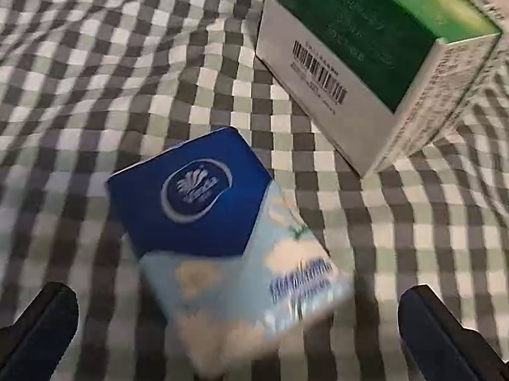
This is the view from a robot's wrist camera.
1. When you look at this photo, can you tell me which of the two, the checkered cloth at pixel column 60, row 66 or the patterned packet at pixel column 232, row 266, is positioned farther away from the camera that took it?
the checkered cloth
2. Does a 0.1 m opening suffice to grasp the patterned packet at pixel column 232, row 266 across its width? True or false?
true
